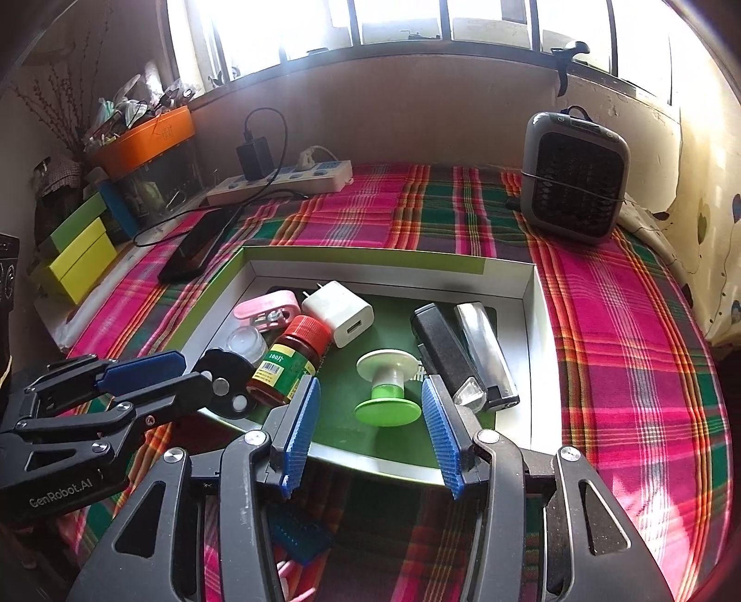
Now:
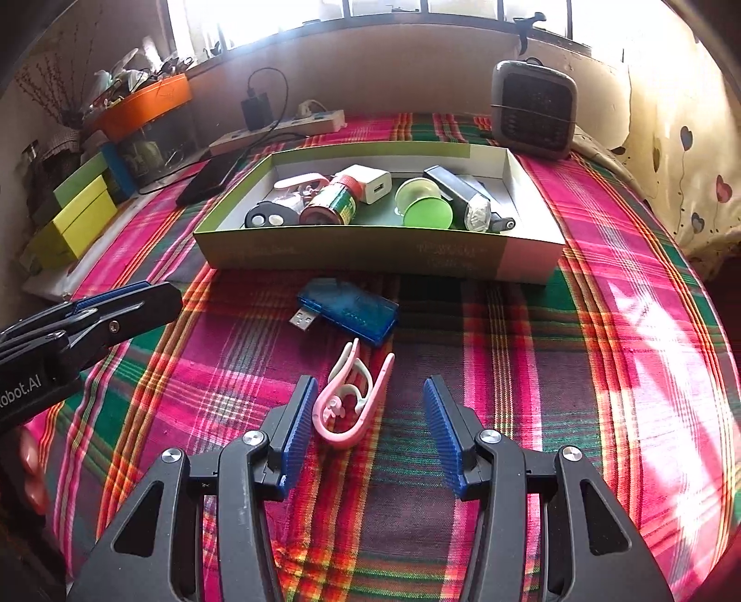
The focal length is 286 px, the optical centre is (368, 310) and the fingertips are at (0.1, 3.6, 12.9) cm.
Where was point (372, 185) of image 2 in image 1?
[345, 326]
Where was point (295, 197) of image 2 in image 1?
[254, 334]
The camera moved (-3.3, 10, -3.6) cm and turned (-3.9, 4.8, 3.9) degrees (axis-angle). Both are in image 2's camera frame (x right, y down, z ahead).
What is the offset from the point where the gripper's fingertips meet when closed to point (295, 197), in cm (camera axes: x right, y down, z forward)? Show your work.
Match in image 1: (254, 334)
Lens distortion: too large to triangulate
Depth ≈ 21.2 cm
Right of the camera ≈ -5.9 cm
Down from the camera ≈ -9.1 cm
Offset = (right, down, depth) - fingertips = (-5.9, -9.1, 21.2) - (0.1, 3.6, 12.9) = (-6.0, -12.7, 8.3) cm
Would the fingertips close on that exact spot? no
